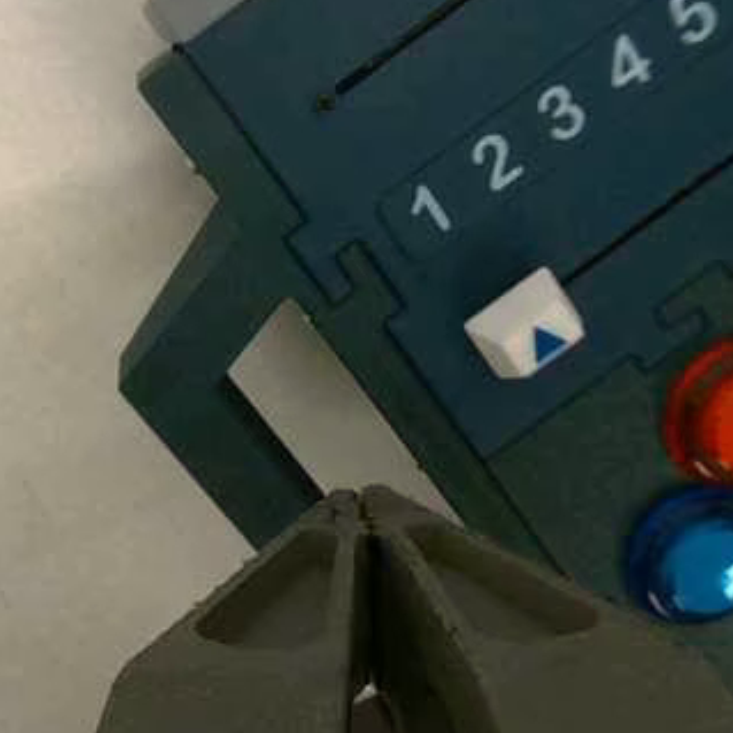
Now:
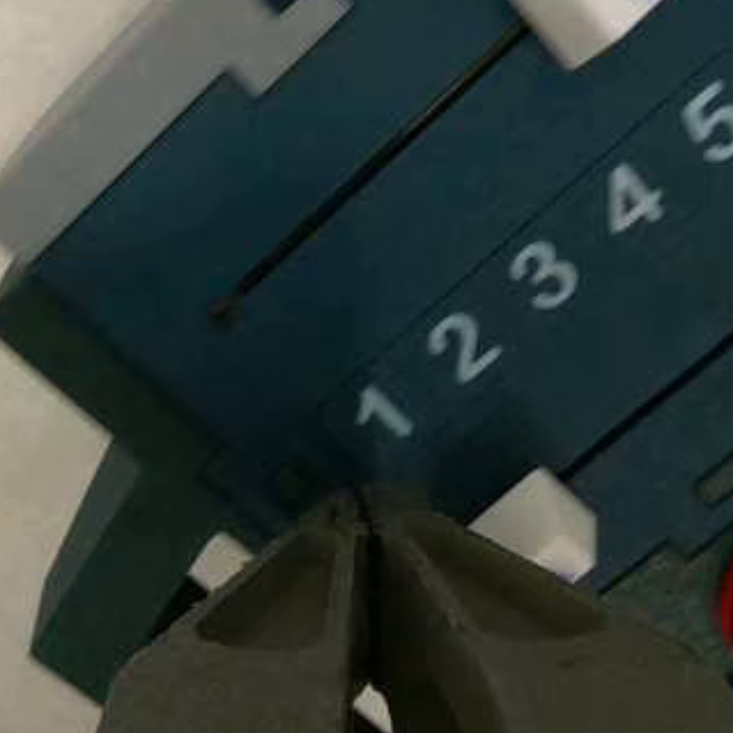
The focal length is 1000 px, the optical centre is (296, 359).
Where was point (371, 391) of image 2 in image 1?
[424, 188]
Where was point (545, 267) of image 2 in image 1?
[563, 106]
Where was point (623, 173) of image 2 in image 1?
[624, 41]
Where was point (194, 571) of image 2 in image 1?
[265, 330]
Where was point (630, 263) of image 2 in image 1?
[623, 113]
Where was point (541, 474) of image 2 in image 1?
[545, 273]
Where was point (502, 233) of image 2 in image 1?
[534, 73]
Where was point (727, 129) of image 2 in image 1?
[699, 20]
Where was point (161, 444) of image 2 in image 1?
[258, 211]
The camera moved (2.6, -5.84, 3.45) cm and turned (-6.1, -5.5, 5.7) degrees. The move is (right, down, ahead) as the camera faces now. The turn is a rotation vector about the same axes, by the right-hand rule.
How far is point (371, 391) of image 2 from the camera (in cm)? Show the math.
Same point in image 1: (424, 188)
Lens distortion: small
With the camera's turn undone = (424, 188) rotated by (6.1, 5.5, -5.7) degrees = (504, 55)
Parallax in y = 55 - 391 = -336 px
Pixels from centre = 55 - 359 = -304 px
Depth = (focal length · move down - pixels from centre · move ahead) / parallax = (1000 · (-5.84) - (-304) · 3.45) / (-336) = (-5840 - (-1048.8)) / (-336) = -4791.2 / (-336) = 14.3 cm
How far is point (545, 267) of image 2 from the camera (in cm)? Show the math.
Same point in image 1: (563, 106)
Lens distortion: small
With the camera's turn undone = (563, 106) rotated by (6.1, 5.5, -5.7) degrees = (646, -53)
Parallax in y = -53 - 267 = -320 px
Pixels from centre = -53 - 359 = -412 px
Depth = (focal length · move down - pixels from centre · move ahead) / parallax = (1000 · (-5.84) - (-412) · 3.45) / (-320) = (-5840 - (-1421.4)) / (-320) = -4418.6 / (-320) = 13.8 cm
